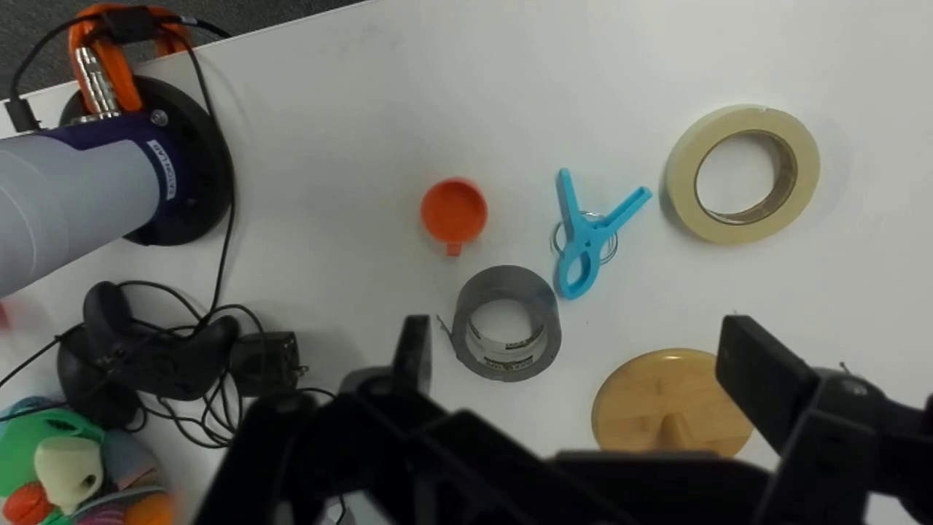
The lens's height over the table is 18.7 inches.
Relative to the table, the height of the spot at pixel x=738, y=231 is 0.8 inches.
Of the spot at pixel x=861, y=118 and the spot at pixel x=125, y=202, the spot at pixel x=861, y=118 is lower.
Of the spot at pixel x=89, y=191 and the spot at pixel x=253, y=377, the spot at pixel x=89, y=191 is higher.
